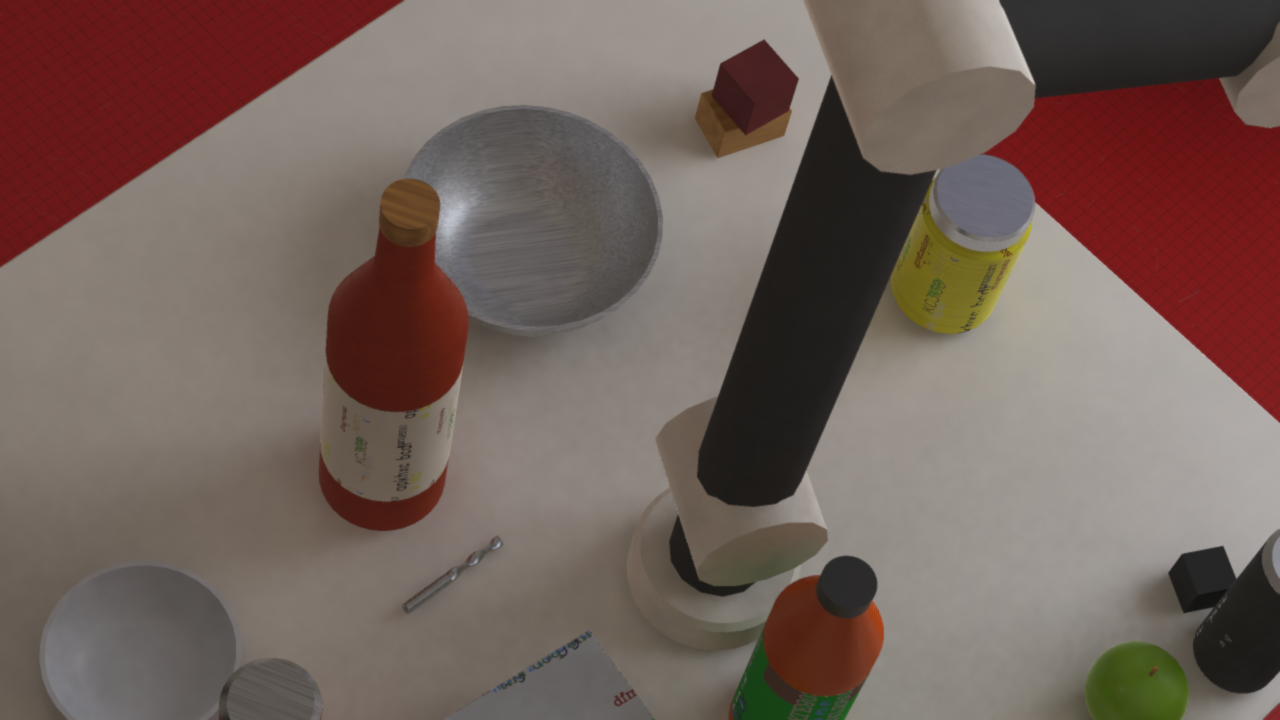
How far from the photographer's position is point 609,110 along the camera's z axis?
1.728 m

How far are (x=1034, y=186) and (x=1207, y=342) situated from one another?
0.247 metres

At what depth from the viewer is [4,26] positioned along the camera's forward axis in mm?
2719

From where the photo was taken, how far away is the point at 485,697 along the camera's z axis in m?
1.432

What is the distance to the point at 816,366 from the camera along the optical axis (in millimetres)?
1292

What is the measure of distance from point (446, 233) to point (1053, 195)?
1271mm

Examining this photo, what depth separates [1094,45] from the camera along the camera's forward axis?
44.72 inches

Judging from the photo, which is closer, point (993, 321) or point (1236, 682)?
point (1236, 682)

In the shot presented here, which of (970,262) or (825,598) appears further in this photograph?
(970,262)

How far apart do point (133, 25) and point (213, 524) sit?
130.5 centimetres

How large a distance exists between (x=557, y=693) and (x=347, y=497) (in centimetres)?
18.7

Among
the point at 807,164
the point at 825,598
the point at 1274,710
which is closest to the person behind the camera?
the point at 807,164

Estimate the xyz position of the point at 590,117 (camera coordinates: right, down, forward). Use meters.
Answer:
(-0.032, -0.159, 1.724)

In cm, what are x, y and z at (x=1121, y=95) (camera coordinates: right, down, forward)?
(52.5, -28.8, 286.7)

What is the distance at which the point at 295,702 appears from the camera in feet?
4.452

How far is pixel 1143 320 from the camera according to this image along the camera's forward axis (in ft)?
5.587

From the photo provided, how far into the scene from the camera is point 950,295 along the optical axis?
5.353ft
